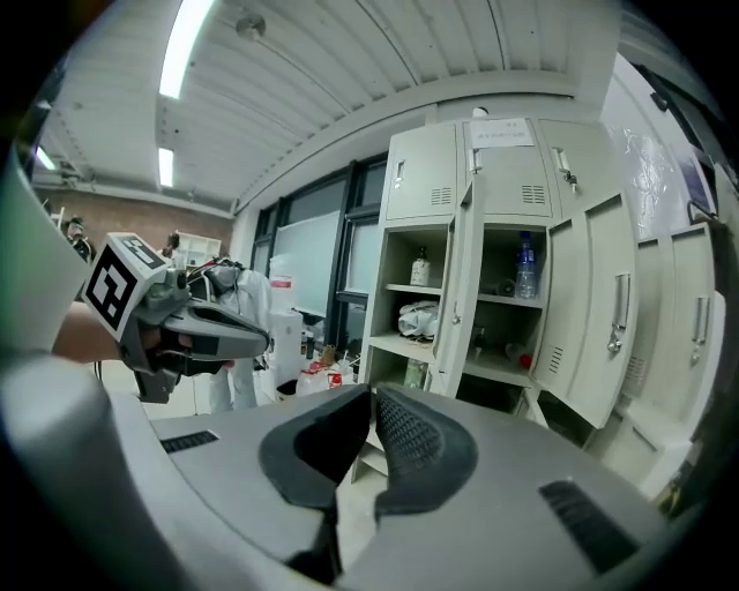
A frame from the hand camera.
depth to the open door seen at (455, 287) (cm): 38
proximity winner the point at (458, 278) vs the point at (247, 306): point at (458, 278)
camera range to the point at (365, 207) (cm): 161
camera proximity the point at (217, 268) vs the point at (284, 369): point at (217, 268)
the point at (321, 166) depth beyond the point at (275, 364) (cm): 55
